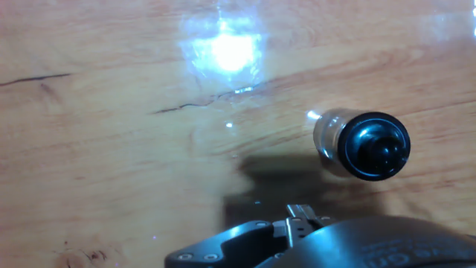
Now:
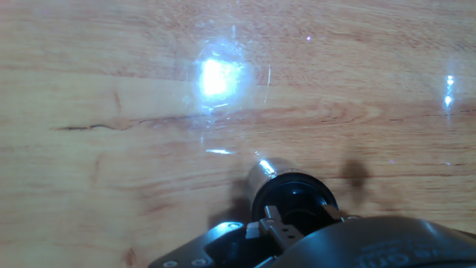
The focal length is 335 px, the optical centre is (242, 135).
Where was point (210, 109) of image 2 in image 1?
[275, 75]
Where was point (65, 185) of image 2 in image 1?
[167, 158]
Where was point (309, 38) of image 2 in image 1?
out of view
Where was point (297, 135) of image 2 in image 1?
[352, 85]
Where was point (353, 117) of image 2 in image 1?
[400, 61]
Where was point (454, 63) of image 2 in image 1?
out of view
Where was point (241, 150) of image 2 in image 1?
[305, 106]
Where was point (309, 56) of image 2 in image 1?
[355, 14]
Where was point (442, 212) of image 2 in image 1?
out of view
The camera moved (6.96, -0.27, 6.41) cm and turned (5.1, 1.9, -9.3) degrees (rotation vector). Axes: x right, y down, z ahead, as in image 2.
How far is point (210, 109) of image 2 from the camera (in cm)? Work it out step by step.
Same point in image 1: (275, 75)
Lens distortion: small
Corrected for the turn = (275, 75) rotated by (-5.1, -1.9, 9.3) degrees = (270, 110)
Disparity in x = 270 - 210 = 60 px
Pixels from centre = 270 - 242 = 28 px
Depth = (focal length * move right - pixels from centre * move ahead) / disparity = (335 * 6.96 - 28 * 6.41) / 60 = (2331.6 - 179.48) / 60 = 2152.12 / 60 = 35.9 cm
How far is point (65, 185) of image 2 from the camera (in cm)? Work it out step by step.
Same point in image 1: (167, 158)
Lens distortion: small
Corrected for the turn = (167, 158) rotated by (-5.1, -1.9, 9.3) degrees = (149, 175)
Disparity in x = 149 - 65 = 84 px
Pixels from centre = 149 - 242 = -93 px
Depth = (focal length * move right - pixels from centre * move ahead) / disparity = (335 * 6.96 - (-93) * 6.41) / 84 = (2331.6 - (-596.13)) / 84 = 2927.73 / 84 = 34.9 cm
